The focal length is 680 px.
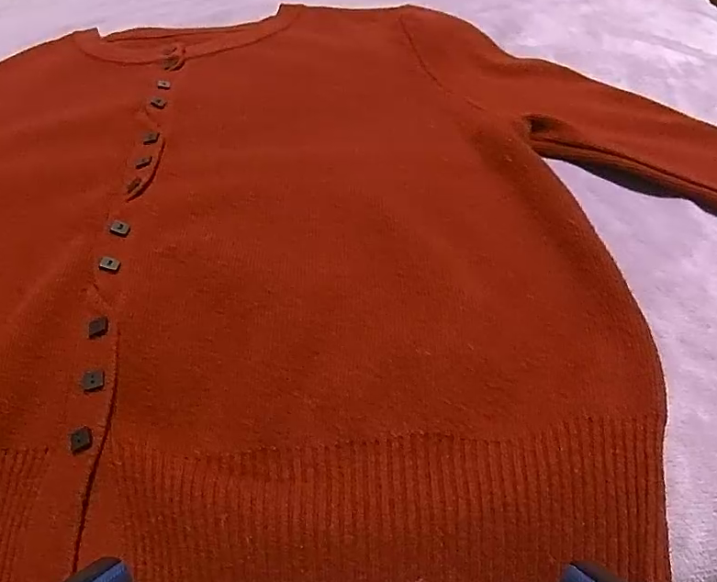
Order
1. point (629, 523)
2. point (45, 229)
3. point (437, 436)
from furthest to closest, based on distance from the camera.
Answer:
1. point (45, 229)
2. point (437, 436)
3. point (629, 523)

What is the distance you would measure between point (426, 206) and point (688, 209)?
0.162 meters

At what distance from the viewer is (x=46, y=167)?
38.7 cm

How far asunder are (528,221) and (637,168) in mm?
100

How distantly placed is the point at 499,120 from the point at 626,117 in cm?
9.8

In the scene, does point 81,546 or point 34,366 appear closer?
point 81,546

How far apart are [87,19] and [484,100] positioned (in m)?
0.417

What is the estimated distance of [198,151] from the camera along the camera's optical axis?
39.6 centimetres

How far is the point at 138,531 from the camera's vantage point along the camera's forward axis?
0.220 metres

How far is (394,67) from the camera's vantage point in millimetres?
476

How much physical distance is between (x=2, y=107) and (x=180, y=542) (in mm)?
391

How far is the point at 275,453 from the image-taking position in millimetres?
243

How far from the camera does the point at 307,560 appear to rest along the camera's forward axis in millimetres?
207

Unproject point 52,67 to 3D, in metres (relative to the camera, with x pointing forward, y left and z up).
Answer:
(0.500, 0.244, 0.191)

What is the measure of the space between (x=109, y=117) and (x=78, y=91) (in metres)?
0.063

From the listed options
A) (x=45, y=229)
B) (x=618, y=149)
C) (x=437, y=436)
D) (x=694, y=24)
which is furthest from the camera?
(x=694, y=24)

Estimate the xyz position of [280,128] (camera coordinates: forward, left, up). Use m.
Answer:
(0.415, 0.047, 0.102)

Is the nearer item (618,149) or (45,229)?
(45,229)

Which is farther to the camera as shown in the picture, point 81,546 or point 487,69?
point 487,69

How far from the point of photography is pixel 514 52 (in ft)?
1.713

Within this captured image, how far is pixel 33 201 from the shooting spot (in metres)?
0.361

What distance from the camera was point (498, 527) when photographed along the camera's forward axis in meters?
0.210

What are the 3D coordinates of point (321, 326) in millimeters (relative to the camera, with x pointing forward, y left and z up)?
(289, 15, -15)
